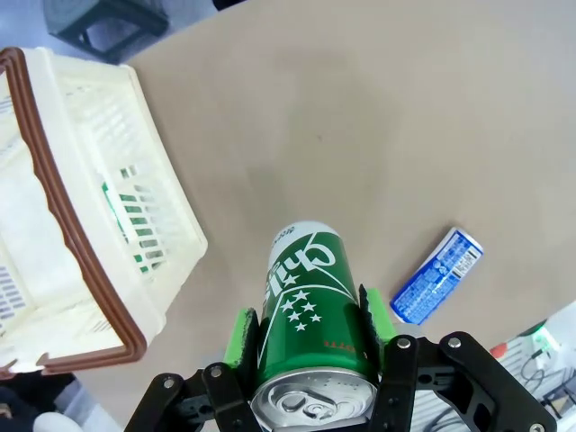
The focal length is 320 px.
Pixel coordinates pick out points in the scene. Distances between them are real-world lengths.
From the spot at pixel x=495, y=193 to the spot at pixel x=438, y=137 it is 11.5 cm.
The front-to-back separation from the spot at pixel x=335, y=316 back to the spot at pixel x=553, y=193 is 25.6 cm.
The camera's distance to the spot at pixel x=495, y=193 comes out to 37.5 cm.
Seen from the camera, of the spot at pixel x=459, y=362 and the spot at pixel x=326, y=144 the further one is the spot at pixel x=326, y=144.
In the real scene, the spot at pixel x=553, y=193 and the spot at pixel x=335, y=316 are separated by 45.8 cm, point to point.
